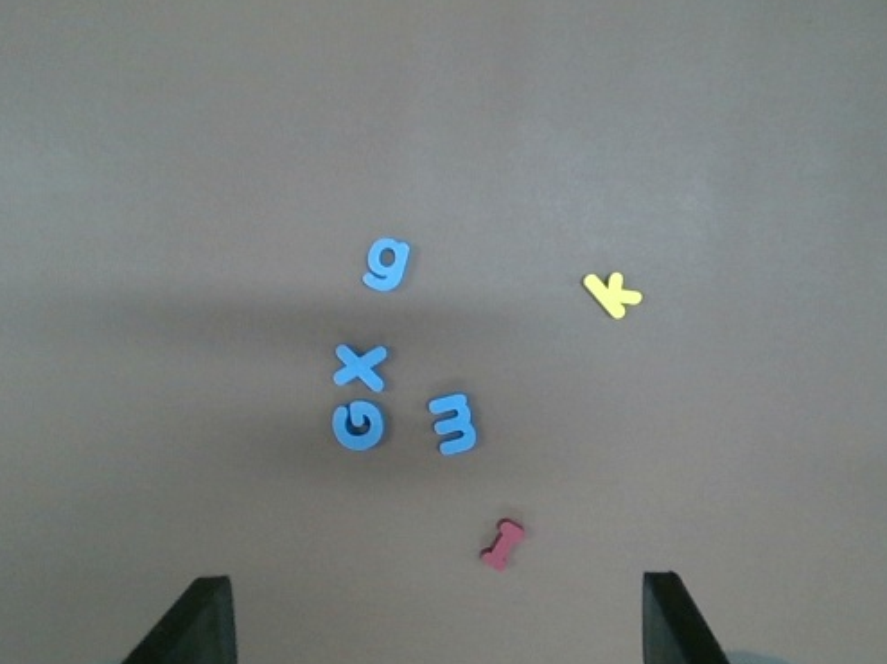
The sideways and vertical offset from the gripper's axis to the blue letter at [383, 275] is 4.9 centimetres left and 6.3 centimetres up.
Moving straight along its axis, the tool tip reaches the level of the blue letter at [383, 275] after 27.1 centimetres.
